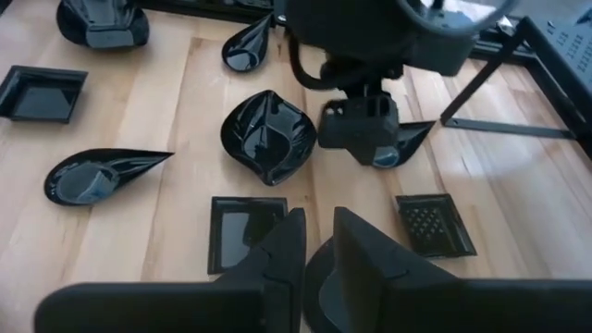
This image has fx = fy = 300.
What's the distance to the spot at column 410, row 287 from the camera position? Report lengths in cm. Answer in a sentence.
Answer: It's roughly 5.6 centimeters from the lens.
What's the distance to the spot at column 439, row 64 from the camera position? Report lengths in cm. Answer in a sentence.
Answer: It's roughly 20.5 centimeters from the lens.
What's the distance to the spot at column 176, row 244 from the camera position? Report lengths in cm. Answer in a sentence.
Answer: It's roughly 23.3 centimeters from the lens.
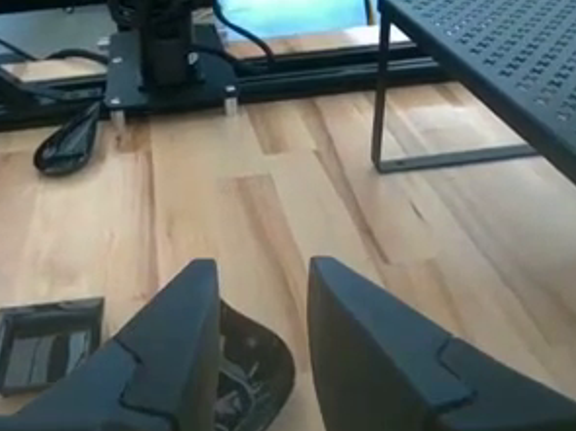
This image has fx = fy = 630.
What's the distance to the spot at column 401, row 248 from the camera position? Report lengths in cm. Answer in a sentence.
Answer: It's roughly 42.8 centimeters from the lens.
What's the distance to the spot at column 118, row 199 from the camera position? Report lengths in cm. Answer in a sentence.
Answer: It's roughly 47.5 centimeters from the lens.
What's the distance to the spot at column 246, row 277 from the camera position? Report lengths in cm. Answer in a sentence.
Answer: It's roughly 40.2 centimeters from the lens.
